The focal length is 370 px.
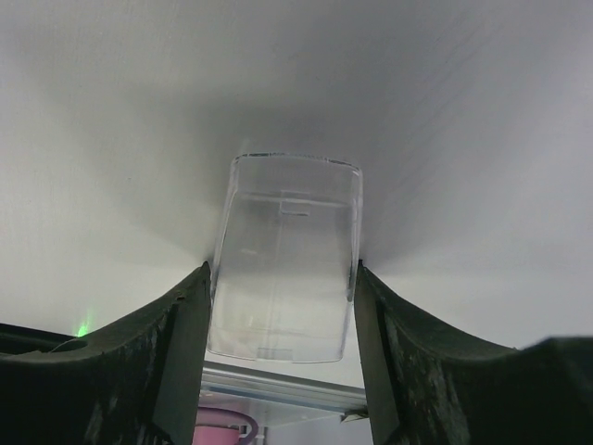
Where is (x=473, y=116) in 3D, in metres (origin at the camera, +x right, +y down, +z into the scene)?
(0.042, -0.026, 0.086)

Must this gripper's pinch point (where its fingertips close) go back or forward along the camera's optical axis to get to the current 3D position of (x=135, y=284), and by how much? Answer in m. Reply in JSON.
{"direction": "forward", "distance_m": 0.020}

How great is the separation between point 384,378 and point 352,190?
53mm

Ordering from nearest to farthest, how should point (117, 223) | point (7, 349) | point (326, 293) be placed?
1. point (117, 223)
2. point (326, 293)
3. point (7, 349)

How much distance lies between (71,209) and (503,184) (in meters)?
0.139

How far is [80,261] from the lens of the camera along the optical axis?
15.3 cm

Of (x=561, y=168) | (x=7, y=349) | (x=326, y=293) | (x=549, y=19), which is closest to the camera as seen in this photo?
(x=549, y=19)

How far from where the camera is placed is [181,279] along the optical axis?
0.163 meters

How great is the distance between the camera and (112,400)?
63mm

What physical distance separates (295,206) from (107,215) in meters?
0.066

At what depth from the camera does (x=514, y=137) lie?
0.091 meters

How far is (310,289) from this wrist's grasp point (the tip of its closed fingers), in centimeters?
1.4

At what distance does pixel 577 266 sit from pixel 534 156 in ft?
0.244

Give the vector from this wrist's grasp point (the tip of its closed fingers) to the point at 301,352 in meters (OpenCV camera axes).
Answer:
(0.007, 0.046, 0.036)

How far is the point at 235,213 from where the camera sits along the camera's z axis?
0.119m

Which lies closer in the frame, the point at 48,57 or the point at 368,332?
the point at 48,57

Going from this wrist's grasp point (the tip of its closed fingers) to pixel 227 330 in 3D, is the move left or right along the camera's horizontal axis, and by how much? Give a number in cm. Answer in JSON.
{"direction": "left", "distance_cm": 2.8}

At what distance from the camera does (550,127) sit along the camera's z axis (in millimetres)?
88

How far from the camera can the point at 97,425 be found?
0.200ft

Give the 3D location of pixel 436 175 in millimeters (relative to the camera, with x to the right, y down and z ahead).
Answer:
(39, -14, 103)

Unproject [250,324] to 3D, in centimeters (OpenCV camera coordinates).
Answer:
(-2.3, 4.7, 17.2)

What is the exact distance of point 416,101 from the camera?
0.273 feet

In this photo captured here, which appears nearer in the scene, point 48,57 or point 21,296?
point 48,57

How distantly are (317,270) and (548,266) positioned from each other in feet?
0.300

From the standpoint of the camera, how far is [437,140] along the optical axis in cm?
9.2

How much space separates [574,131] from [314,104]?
65 mm

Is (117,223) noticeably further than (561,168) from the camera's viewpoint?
Yes
